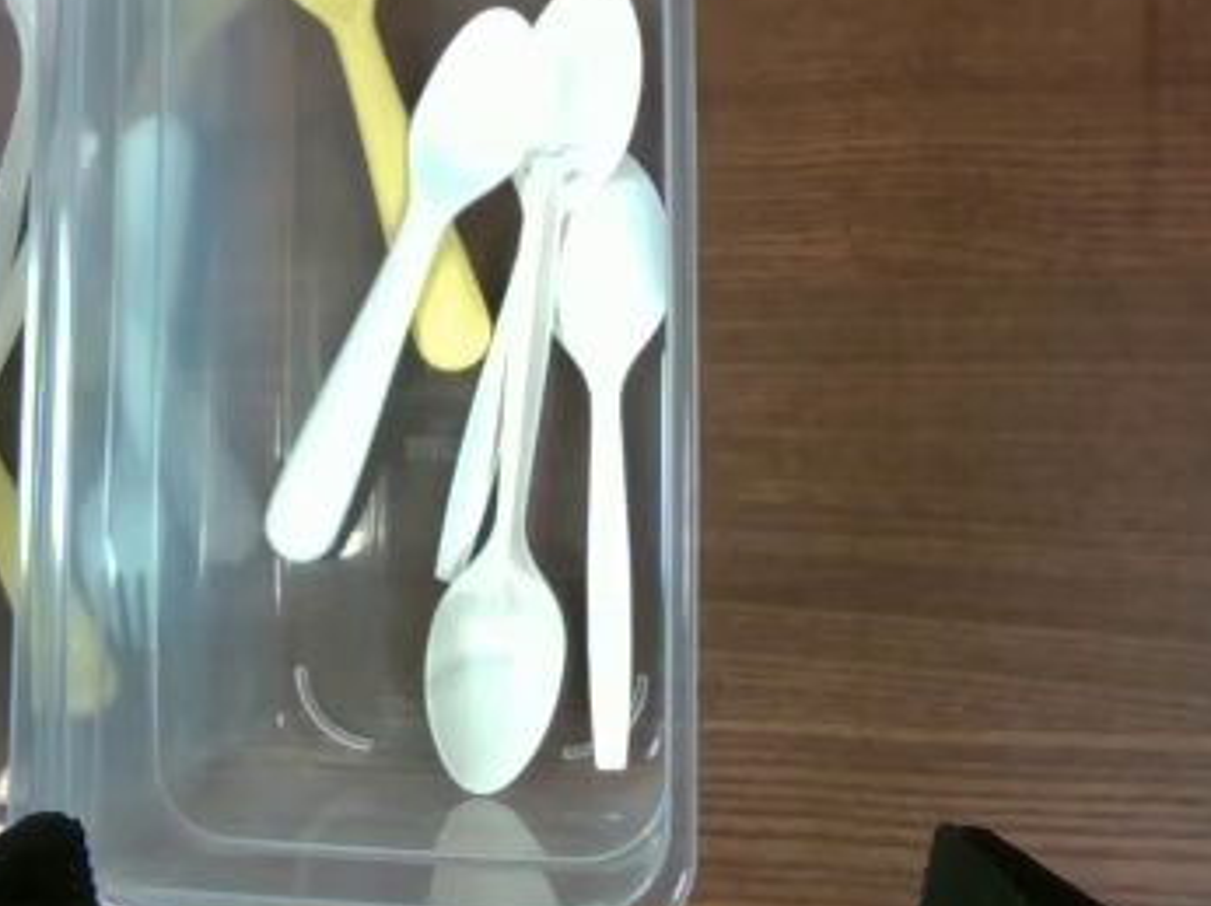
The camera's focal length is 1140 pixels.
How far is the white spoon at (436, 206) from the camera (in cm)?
31.4
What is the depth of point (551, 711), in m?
0.295
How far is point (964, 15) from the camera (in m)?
0.303
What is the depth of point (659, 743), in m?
0.302
